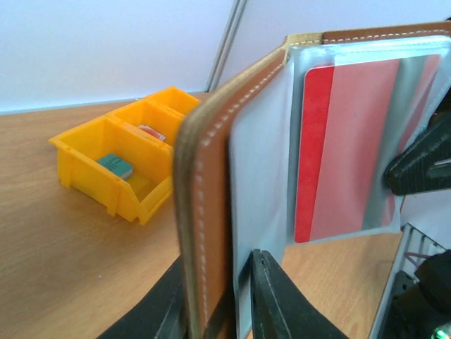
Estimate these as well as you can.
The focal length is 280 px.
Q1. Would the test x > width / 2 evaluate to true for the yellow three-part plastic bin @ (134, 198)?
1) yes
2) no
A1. 2) no

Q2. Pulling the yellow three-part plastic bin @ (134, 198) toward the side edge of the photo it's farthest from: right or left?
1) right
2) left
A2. 1) right

